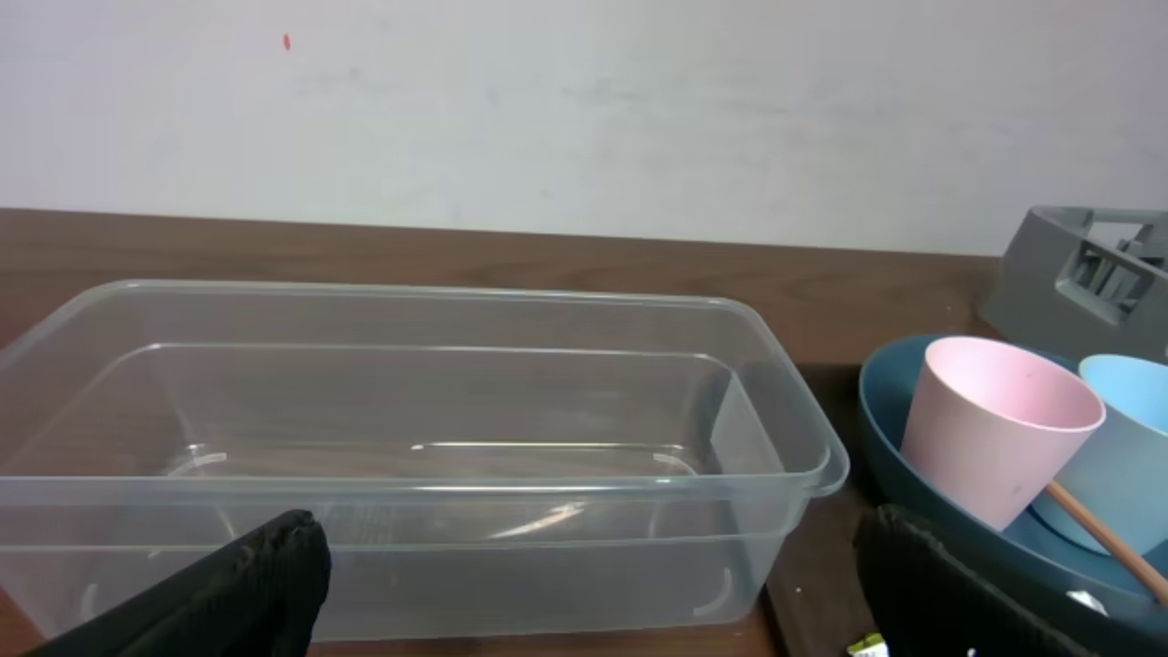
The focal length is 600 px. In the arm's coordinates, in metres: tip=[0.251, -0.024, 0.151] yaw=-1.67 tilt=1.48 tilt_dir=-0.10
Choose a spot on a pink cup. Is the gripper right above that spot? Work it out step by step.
Pink cup: pixel (995, 429)
Going straight down, the gripper lands: below the image
Error right in the image ≈ 0.189 m
Error up in the image ≈ 0.137 m
Image right, in the arm's axes = (cos(yaw), sin(yaw)) = (cos(-1.67), sin(-1.67)) = (-0.099, -0.995)
Image up, in the arm's axes = (-sin(yaw), cos(yaw)) = (0.995, -0.099)
Move = error right * image right + error up * image up = 0.189 * (-0.099, -0.995) + 0.137 * (0.995, -0.099) = (0.118, -0.202) m
New position = tip + move = (0.251, -0.024) + (0.118, -0.202) = (0.369, -0.226) m
Distance to move = sqrt(0.118^2 + (-0.202)^2) = 0.234 m
Lined up (within 0.02 m)? 0.234 >= 0.02, so no
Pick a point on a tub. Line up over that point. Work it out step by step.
Tub: pixel (422, 438)
Going straight down, the gripper lands: below the image
Error right in the image ≈ -0.077 m
Error up in the image ≈ 0.190 m
Image right, in the arm's axes = (cos(yaw), sin(yaw)) = (cos(-1.67), sin(-1.67)) = (-0.099, -0.995)
Image up, in the arm's axes = (-sin(yaw), cos(yaw)) = (0.995, -0.099)
Move = error right * image right + error up * image up = -0.077 * (-0.099, -0.995) + 0.190 * (0.995, -0.099) = (0.197, 0.058) m
New position = tip + move = (0.251, -0.024) + (0.197, 0.058) = (0.448, 0.034) m
Distance to move = sqrt(0.197^2 + 0.058^2) = 0.205 m
Already lined up (within 0.02 m)? 0.205 >= 0.02, so no
